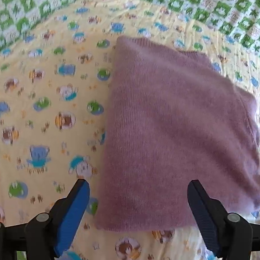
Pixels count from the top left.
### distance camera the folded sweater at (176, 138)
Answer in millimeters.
190

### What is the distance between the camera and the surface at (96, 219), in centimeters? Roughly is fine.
18

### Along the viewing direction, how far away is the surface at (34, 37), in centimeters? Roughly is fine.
32

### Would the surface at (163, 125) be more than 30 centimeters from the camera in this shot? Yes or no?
No

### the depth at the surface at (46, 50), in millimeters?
310

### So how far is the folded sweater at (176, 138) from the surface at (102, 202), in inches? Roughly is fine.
4

